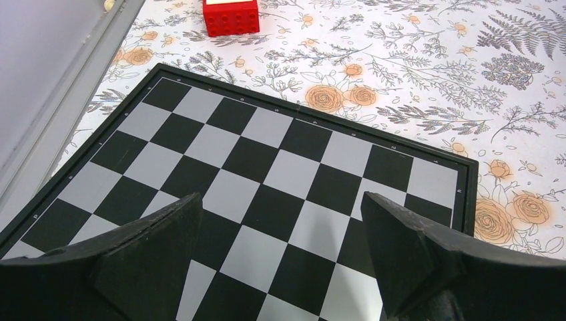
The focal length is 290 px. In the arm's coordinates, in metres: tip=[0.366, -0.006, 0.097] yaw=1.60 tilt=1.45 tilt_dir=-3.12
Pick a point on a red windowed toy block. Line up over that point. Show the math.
Red windowed toy block: pixel (230, 18)
Spot straight below the gripper: (281, 239)
Gap right in the image ≈ -0.060 m
Gap up in the image ≈ 0.262 m
Image right, in the arm's axes = (cos(yaw), sin(yaw)) = (cos(1.60), sin(1.60)) = (-0.029, 1.000)
Image up, in the arm's axes = (-sin(yaw), cos(yaw)) = (-1.000, -0.029)
Move = gap right * image right + gap up * image up = -0.060 * (-0.029, 1.000) + 0.262 * (-1.000, -0.029) = (-0.260, -0.068) m
New position = tip + move = (0.366, -0.006) + (-0.260, -0.068) = (0.106, -0.074) m
Length of the move = sqrt((-0.260)^2 + (-0.068)^2) = 0.269 m
Already lined up (within 0.02 m)? 0.269 >= 0.02, so no
